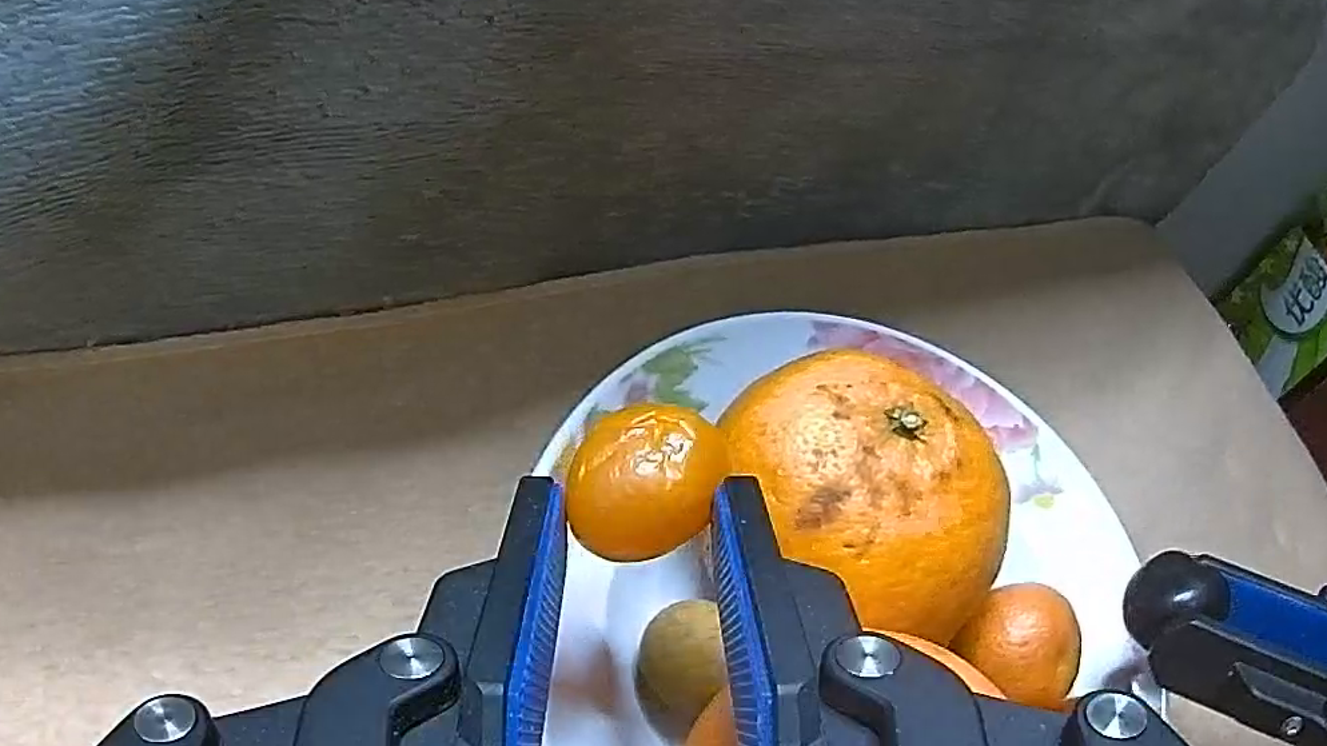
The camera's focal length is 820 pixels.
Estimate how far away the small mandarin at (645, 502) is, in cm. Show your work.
Actual size ≈ 2.4 cm
Edge pixels: (645, 403), (645, 561)
Size in the image = 561 − 403 = 158 px
Distance from the camera = focal length × actual size / size in the image = 820 × 2.4 / 158 = 12.5 cm
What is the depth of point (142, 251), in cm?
13.2
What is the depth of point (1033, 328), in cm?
28.5
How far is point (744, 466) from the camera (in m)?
0.161
